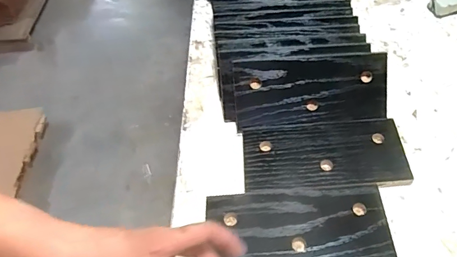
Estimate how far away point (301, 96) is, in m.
0.52
